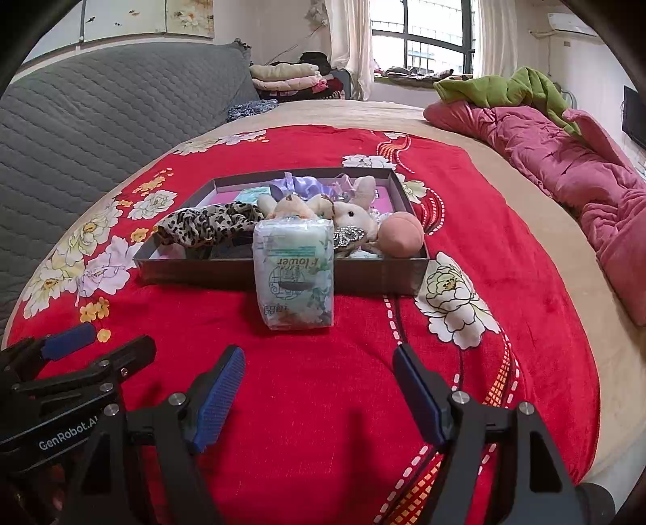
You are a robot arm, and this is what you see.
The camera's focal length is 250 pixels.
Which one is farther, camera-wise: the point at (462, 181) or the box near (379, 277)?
point at (462, 181)
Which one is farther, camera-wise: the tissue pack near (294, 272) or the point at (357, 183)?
point at (357, 183)
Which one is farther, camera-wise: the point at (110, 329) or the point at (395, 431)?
point at (110, 329)
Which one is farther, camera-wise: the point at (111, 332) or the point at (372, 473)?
point at (111, 332)
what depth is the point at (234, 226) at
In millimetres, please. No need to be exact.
194
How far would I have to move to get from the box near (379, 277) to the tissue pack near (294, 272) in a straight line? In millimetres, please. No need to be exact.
71
